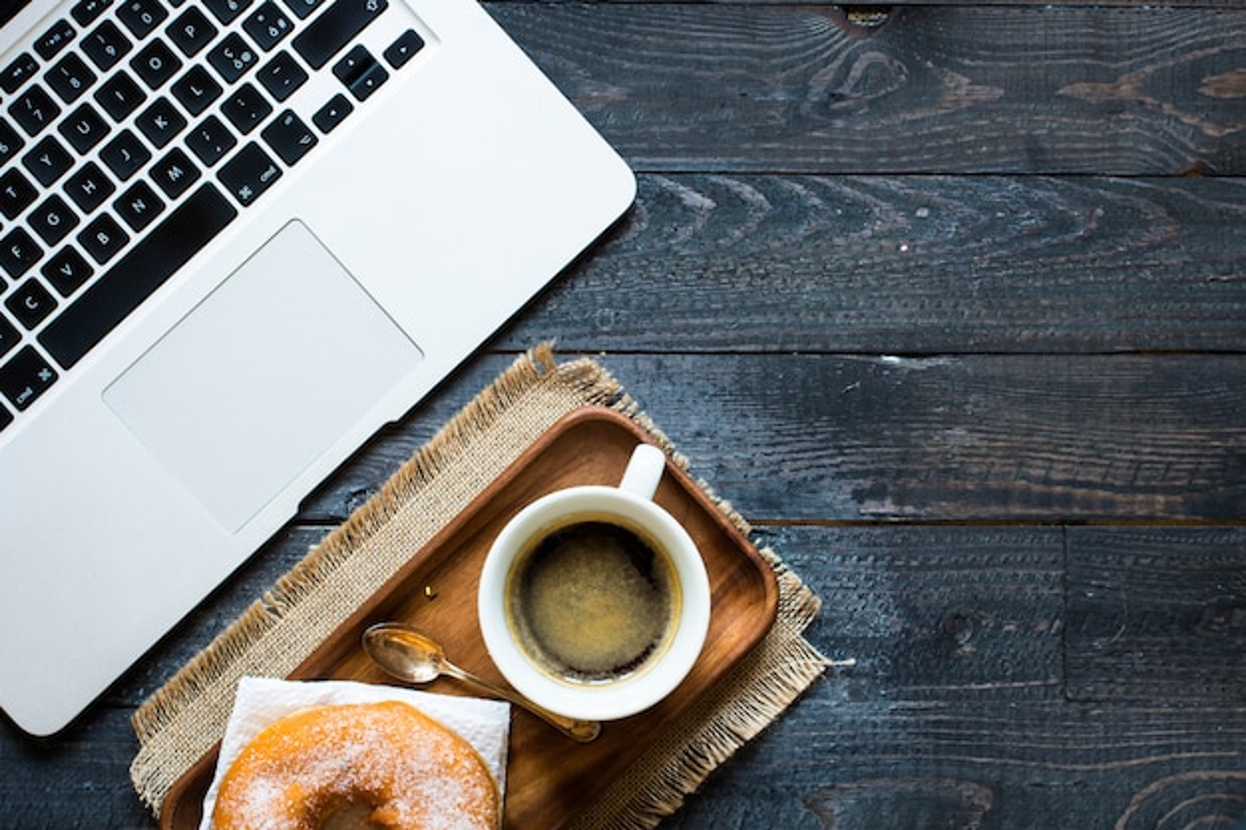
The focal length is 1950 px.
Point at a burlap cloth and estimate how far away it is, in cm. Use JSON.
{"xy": [416, 524], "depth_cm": 81.8}
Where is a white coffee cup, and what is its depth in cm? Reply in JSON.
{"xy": [596, 598], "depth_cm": 78.7}
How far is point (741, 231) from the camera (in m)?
0.833
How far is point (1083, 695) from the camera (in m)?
0.828
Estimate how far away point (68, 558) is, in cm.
76.8
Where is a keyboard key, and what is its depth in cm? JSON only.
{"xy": [138, 275], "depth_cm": 76.7}
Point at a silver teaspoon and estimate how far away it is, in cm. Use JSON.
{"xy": [434, 663], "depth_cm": 78.7}
